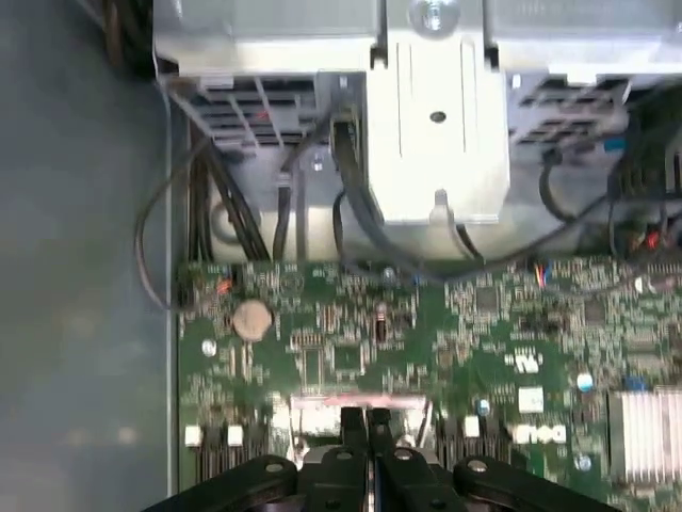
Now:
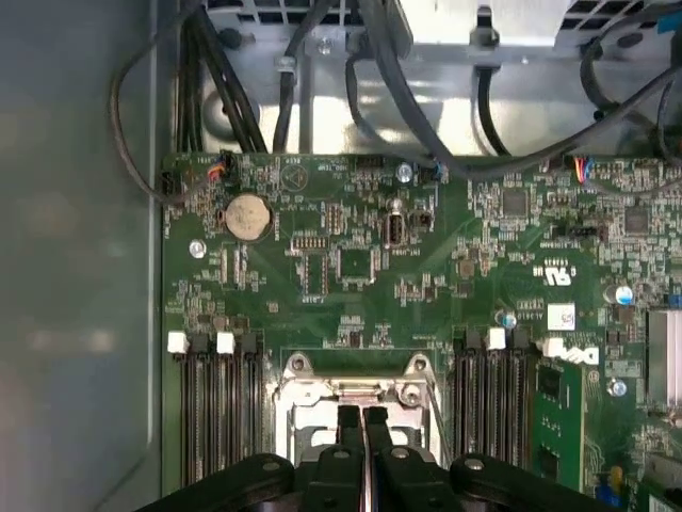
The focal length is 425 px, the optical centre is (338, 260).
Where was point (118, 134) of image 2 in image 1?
[142, 269]
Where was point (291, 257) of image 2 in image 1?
[291, 354]
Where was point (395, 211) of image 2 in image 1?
[380, 316]
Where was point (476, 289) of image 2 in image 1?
[454, 378]
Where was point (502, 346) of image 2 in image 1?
[476, 434]
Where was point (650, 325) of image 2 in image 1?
[610, 405]
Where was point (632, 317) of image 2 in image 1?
[594, 398]
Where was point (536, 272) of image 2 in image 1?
[507, 361]
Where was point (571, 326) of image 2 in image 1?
[540, 408]
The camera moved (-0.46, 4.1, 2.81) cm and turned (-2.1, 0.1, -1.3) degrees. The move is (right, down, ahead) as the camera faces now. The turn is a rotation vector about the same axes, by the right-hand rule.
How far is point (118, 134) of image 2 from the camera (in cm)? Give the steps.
Same point in image 1: (142, 269)
Lens distortion: small
Corrected for the turn = (142, 269) rotated by (2.1, -0.1, 1.3) degrees = (141, 249)
Disparity in y = 249 - 134 = 115 px
Pixels from centre = 249 - 260 = -11 px
Depth = (focal length * move down - pixels from centre * move ahead) / disparity = (425 * 4.1 - (-11) * 2.81) / 115 = (1742.5 - (-30.91)) / 115 = 1773.41 / 115 = 15.4 cm
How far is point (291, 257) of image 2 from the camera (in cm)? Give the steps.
Same point in image 1: (291, 354)
Lens distortion: small
Corrected for the turn = (291, 354) rotated by (2.1, -0.1, 1.3) degrees = (289, 337)
Disparity in y = 337 - 257 = 80 px
Pixels from centre = 337 - 260 = 77 px
Depth = (focal length * move down - pixels from centre * move ahead) / disparity = (425 * 4.1 - 77 * 2.81) / 80 = (1742.5 - 216.37) / 80 = 1526.13 / 80 = 19.1 cm
